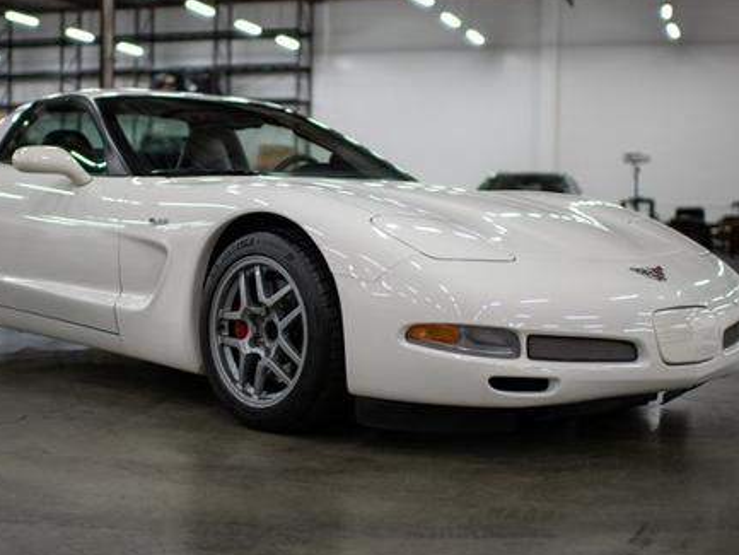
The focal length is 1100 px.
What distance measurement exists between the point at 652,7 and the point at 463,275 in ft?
75.8

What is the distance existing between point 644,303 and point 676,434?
2.20 ft

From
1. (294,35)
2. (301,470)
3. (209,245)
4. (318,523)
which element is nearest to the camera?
(318,523)

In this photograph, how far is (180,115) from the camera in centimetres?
442

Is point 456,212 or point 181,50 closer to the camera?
point 456,212

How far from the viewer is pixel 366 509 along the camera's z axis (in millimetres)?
2680

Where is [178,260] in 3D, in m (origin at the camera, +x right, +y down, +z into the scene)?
(-0.65, -0.06, 3.71)

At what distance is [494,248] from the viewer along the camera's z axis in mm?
3263

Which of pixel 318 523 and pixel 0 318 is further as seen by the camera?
pixel 0 318

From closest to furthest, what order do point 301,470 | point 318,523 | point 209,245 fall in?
point 318,523, point 301,470, point 209,245

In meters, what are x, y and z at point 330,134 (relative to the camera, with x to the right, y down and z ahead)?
(-0.17, -0.63, 4.82)

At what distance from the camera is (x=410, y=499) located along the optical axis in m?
2.79

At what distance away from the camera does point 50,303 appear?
4195mm

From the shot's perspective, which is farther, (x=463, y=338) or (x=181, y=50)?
(x=181, y=50)

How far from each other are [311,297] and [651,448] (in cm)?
116

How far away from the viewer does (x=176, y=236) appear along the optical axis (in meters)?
3.72

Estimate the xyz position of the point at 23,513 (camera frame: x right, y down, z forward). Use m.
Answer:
(-0.82, 0.55, 2.56)

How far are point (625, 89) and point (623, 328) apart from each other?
22.6 meters

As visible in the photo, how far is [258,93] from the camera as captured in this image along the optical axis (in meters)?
27.8

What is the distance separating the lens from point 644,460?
3.31 m

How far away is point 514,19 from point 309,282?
23.4 m

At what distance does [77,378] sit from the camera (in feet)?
14.6

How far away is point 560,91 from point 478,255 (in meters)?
22.8
